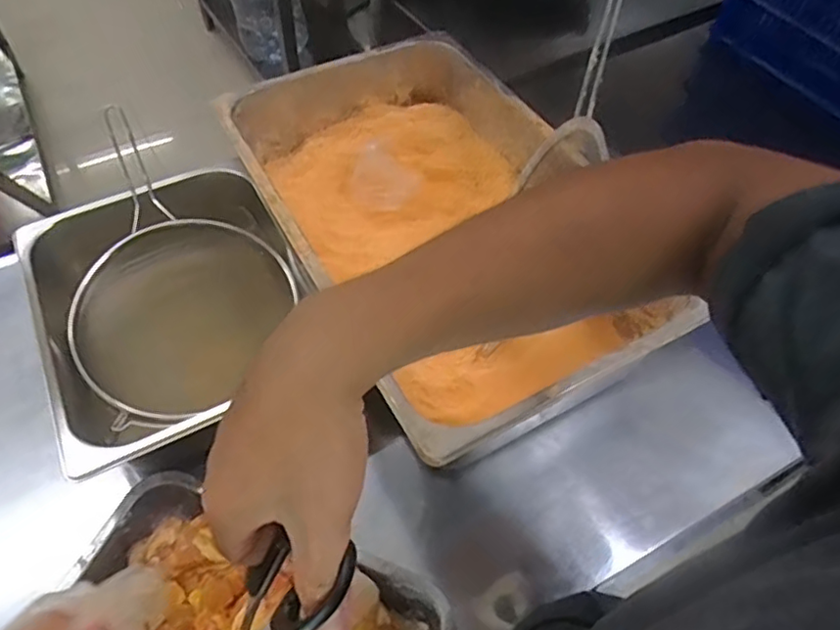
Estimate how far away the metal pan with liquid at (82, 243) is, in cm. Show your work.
Edge pixels: (123, 191), (180, 467)
True size ≈ 29.8 cm
Apparent size = √((180 - 123)² + (467 - 191)²) = 282 px
Focal length ≈ 600 px
Depth = focal length × true size / apparent size = 600 × 29.8 / 282 = 63.4 cm
